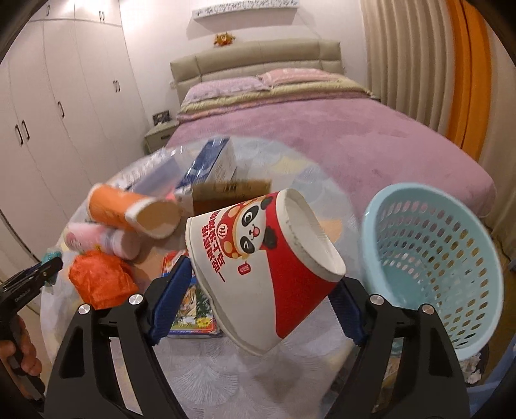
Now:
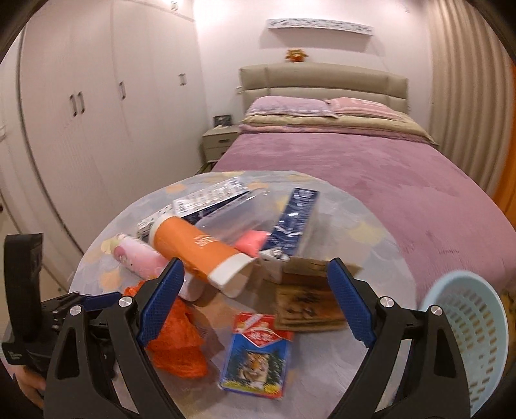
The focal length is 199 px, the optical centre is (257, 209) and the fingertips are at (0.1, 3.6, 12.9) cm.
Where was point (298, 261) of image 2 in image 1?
[200, 186]
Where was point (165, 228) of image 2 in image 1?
[95, 193]
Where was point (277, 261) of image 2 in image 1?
[190, 197]
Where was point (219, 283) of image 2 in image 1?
[130, 216]
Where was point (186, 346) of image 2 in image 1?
[121, 293]
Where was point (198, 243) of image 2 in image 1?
[119, 195]
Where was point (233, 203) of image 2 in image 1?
[157, 167]
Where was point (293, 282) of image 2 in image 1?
[207, 210]
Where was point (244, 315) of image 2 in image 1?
[171, 255]
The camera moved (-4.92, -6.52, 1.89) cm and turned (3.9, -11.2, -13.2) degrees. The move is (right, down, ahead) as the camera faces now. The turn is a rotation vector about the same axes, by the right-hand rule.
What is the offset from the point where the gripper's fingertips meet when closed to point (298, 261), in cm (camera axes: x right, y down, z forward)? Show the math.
In image 1: (200, 186)
Lens distortion: small
With the camera's turn undone = (200, 186) rotated by (-3.9, 11.2, 13.2) degrees = (245, 193)
Shift in y = 193 - 261 = -68 px
Pixels from centre = 193 - 209 = -16 px
Depth = (focal length × move down - pixels from centre × move ahead) / shift = (199 × (-6.52) - (-16) × 1.89) / (-68) = (-1297.48 - (-30.24)) / (-68) = -1267.24 / (-68) = 18.6 cm
Right of the camera ≈ 3.9 cm
Down from the camera ≈ 5.1 cm
From the fingertips = (right, down, depth) - fingertips = (3.9, 5.1, 18.6) - (0.1, 3.6, 12.9) = (3.8, 1.5, 5.7) cm
Between the fingers? no
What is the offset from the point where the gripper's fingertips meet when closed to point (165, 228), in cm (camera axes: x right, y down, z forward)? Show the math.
In image 1: (95, 193)
Lens distortion: too large to triangulate
Estimated depth ≈ 20.0 cm
Right of the camera ≈ -10.0 cm
Down from the camera ≈ 2.0 cm
From the fingertips = (right, down, depth) - fingertips = (-10.0, 2.0, 20.0) - (0.1, 3.6, 12.9) = (-10.1, -1.6, 7.1) cm
Between the fingers? no
